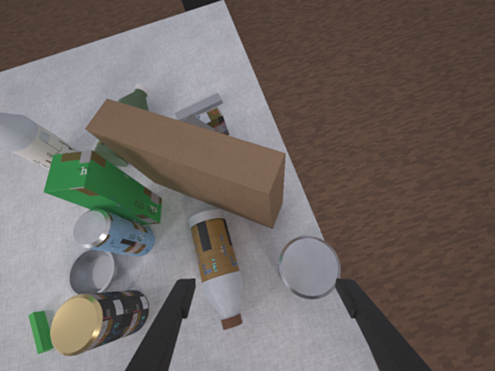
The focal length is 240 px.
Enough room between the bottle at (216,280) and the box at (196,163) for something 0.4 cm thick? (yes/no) Yes.
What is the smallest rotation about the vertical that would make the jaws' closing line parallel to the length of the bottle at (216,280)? 73 deg.
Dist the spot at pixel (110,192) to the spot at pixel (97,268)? 19.5 cm.
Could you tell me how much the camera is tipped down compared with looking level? 68 deg.
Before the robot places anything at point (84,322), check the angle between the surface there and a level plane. 0 deg.
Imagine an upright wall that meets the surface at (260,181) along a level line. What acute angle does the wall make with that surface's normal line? 0 deg.
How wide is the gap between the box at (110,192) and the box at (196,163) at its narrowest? 2.3 cm.
